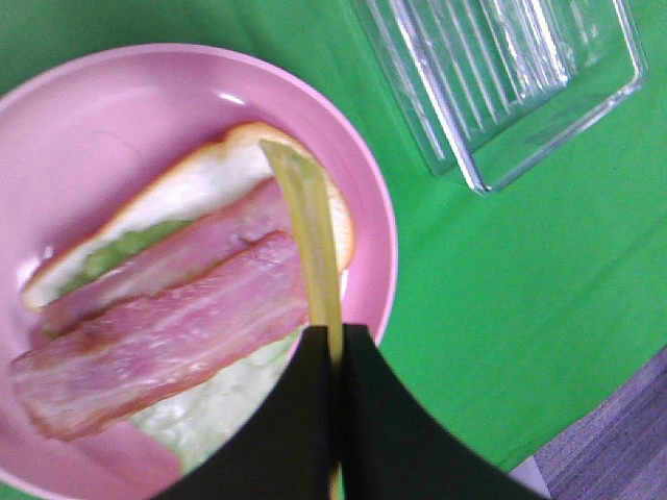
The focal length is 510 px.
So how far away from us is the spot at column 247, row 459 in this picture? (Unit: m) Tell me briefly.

The depth is 0.068m.

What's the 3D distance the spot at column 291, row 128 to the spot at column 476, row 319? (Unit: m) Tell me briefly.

~0.178m

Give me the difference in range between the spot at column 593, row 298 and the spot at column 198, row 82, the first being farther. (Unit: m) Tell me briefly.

Around 0.141m, I think.

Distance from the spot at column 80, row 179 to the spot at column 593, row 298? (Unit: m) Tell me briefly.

~0.342m

